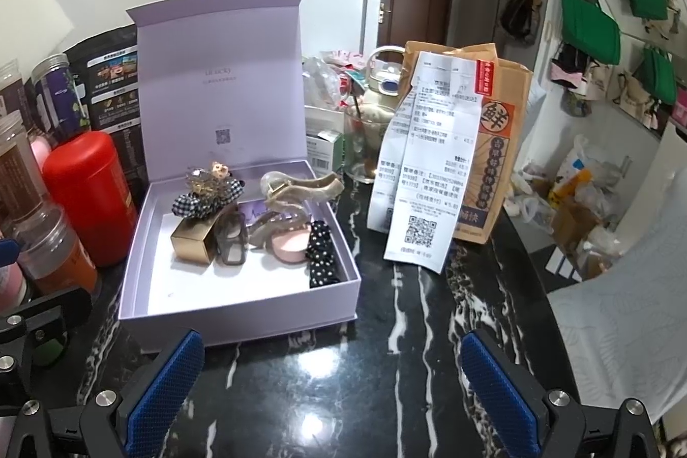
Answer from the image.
If I put my fingers on the left side of the red canister, from the camera's view, are they between the red canister and the pink round compact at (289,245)?
1: yes 2: no
Answer:
2
Is the right half of the image free of the red canister?
1: no 2: yes
Answer:
2
Pushing a blind up over this picture from the bottom, which disappears first: the red canister or the pink round compact?
1: the pink round compact 2: the red canister
Answer:
1
